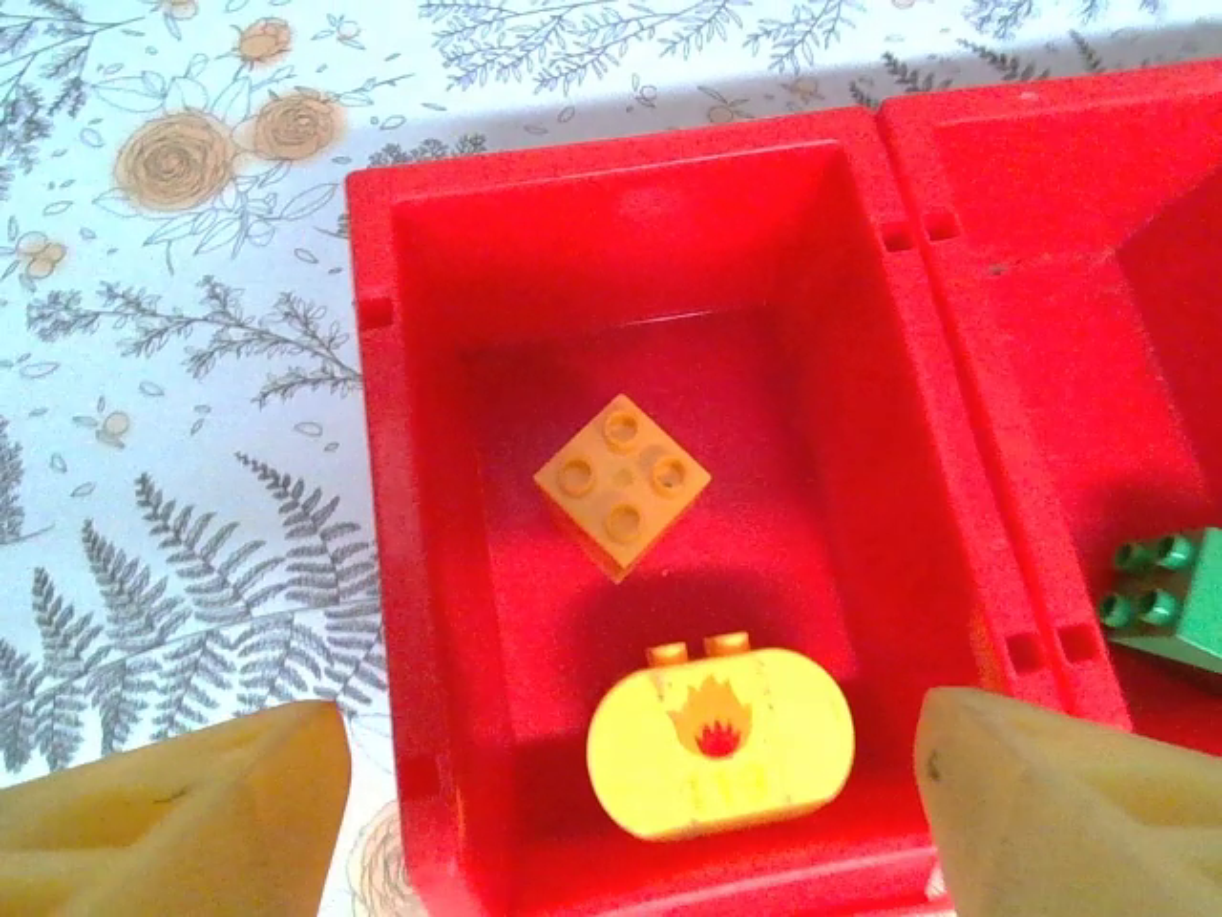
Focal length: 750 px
Query: Imagine looking back at the camera from the far side of the scene. Would the orange square brick near (621, 478) be on your right or left compared to the green lego near (1159, 610)?
Result: right
Query: If the aim is to nudge the orange square brick near (621, 478) so it ends up further from the green lego near (1159, 610), should the gripper contact the orange square brick near (621, 478) on its right or left side from the camera's perspective?
Result: right
